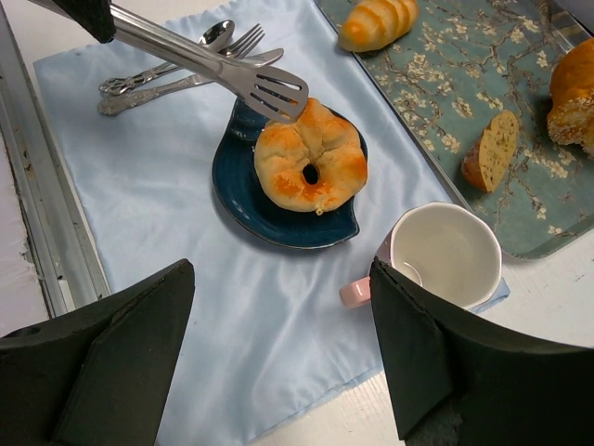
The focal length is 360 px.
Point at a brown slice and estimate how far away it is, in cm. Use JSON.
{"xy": [485, 163], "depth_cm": 36.6}
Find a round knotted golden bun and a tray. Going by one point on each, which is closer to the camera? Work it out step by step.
Round knotted golden bun: pixel (325, 141), depth ≈ 33.9 cm
Tray: pixel (467, 64), depth ≈ 46.2 cm
Compare the depths: 33.9 < 46.2
Closer: round knotted golden bun
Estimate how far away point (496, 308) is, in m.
0.36
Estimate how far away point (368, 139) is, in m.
0.41
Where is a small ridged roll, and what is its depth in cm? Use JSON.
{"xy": [376, 22], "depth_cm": 41.9}
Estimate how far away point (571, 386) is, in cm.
4.8
